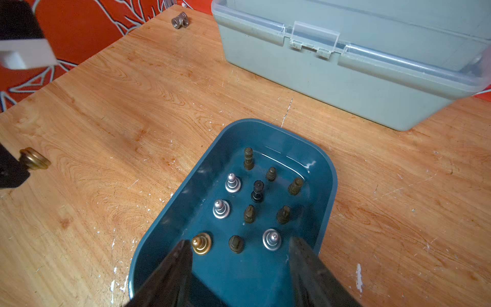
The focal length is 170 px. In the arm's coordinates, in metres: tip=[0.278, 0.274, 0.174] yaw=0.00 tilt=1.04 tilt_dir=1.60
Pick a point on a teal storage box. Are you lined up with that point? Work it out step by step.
Teal storage box: pixel (387, 60)
Where the gripper would land if it went straight down: (245, 260)
Gap right in the picture ~ 0.196 m
Gap up in the picture ~ 0.215 m
Picture right, in the arm's axes = (cos(yaw), sin(yaw)) = (cos(0.00), sin(0.00)) = (1.000, 0.000)
Picture up, in the arm's axes = (-sin(yaw), cos(yaw)) = (0.000, 1.000)
Move = gap right * picture right + gap up * picture up = 0.196 * (1.000, 0.000) + 0.215 * (0.000, 1.000) = (0.196, 0.215) m
Target = tip + move = (0.278, 0.274) + (0.196, 0.215) = (0.474, 0.489) m
Length of the move = sqrt(0.196**2 + 0.215**2) = 0.291 m
Lined up (within 0.02 m)? 0.291 >= 0.02, so no
